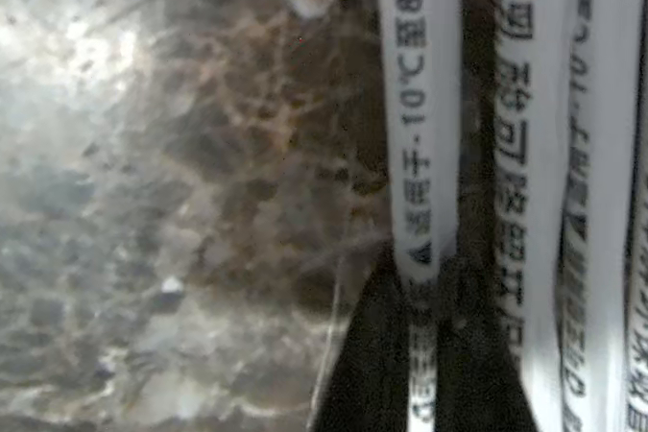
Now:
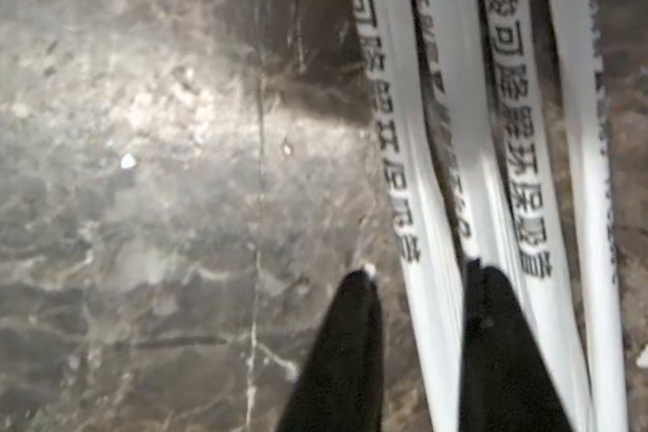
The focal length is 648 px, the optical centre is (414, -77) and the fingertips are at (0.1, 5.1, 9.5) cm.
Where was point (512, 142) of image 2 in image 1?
out of view
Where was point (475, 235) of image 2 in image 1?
[588, 392]
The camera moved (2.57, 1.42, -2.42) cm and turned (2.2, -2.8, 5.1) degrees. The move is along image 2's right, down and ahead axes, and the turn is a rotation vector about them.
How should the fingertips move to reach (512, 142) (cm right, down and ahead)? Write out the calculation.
Same point in image 1: out of view, so can't triangulate
Estimated depth ≈ 12.1 cm
Right of the camera ≈ 1.8 cm
Down from the camera ≈ 3.8 cm
From the fingertips = (right, down, depth) - fingertips = (1.8, 3.8, 12.1) - (0.1, 5.1, 9.5) = (1.7, -1.3, 2.6) cm
Between the fingers? no
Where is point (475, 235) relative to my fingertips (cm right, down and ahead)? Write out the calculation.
Same point in image 1: (588, 392)
Lens distortion: small
Corrected for the turn = (588, 392) rotated by (-2.2, 2.8, -5.1) degrees = (672, 419)
Shift in x = 672 - 475 = 197 px
Pixels from centre = 672 - 414 = 258 px
Depth = (focal length * move right - pixels from centre * move ahead) / shift = (648 * 2.57 - 258 * (-2.42)) / 197 = (1665.36 - (-624.36)) / 197 = 2289.72 / 197 = 11.6 cm
Right of the camera ≈ 1.1 cm
Down from the camera ≈ 5.2 cm
From the fingertips = (right, down, depth) - fingertips = (1.1, 5.2, 11.6) - (0.1, 5.1, 9.5) = (1.0, 0.1, 2.1) cm
Between the fingers? no
